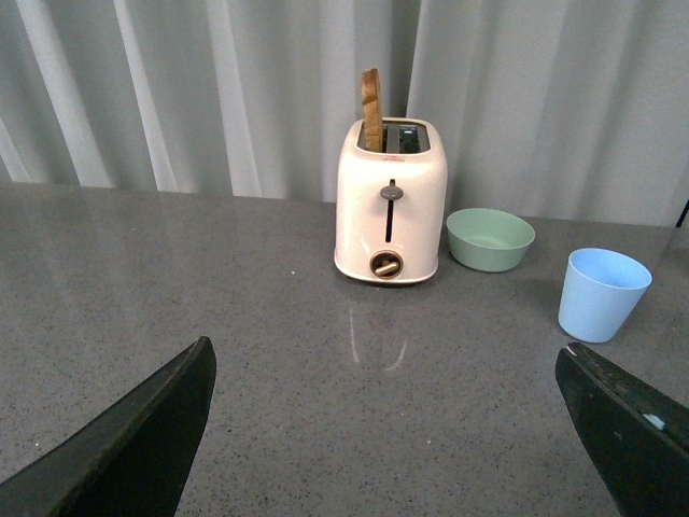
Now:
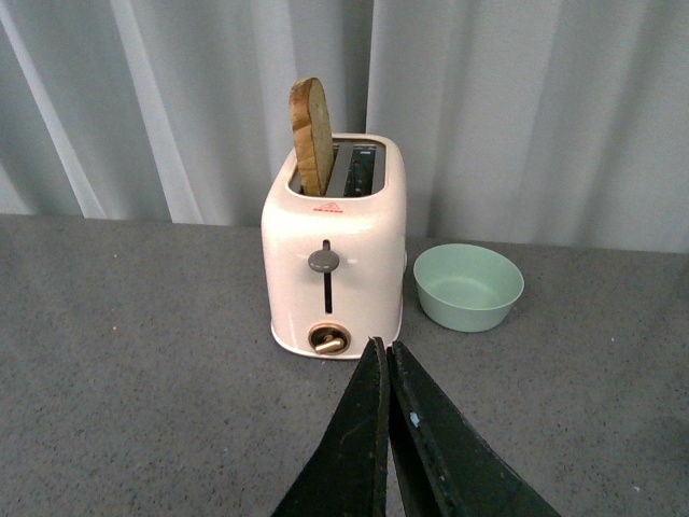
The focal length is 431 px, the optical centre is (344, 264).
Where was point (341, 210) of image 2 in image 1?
[403, 160]
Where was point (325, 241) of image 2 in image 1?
[391, 180]
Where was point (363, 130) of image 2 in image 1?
[404, 116]
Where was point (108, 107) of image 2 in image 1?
[192, 95]
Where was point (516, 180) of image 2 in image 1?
[527, 160]
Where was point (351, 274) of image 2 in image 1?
[408, 208]
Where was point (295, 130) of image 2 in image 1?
[364, 104]
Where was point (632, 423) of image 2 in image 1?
[620, 331]
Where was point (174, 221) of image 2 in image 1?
[237, 195]
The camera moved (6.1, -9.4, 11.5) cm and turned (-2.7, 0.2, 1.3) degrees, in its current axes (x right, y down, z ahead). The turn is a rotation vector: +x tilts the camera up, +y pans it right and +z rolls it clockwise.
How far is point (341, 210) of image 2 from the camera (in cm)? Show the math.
In image 1: (403, 160)
Lens distortion: small
Corrected for the turn = (403, 160) rotated by (2.7, -0.2, -1.3) degrees = (400, 137)
Parallax in y = 137 - 210 = -73 px
Pixels from centre = 137 - 264 = -127 px
Depth = (focal length · move down - pixels from centre · move ahead) / parallax = (431 · (-9.4) - (-127) · 11.5) / (-73) = (-4051.4 - (-1460.5)) / (-73) = -2590.9 / (-73) = 35.5 cm
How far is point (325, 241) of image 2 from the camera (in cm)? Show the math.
In image 1: (391, 180)
Lens distortion: small
Corrected for the turn = (391, 180) rotated by (2.7, -0.2, -1.3) degrees = (388, 158)
Parallax in y = 158 - 241 = -83 px
Pixels from centre = 158 - 264 = -106 px
Depth = (focal length · move down - pixels from centre · move ahead) / parallax = (431 · (-9.4) - (-106) · 11.5) / (-83) = (-4051.4 - (-1219)) / (-83) = -2832.4 / (-83) = 34.1 cm
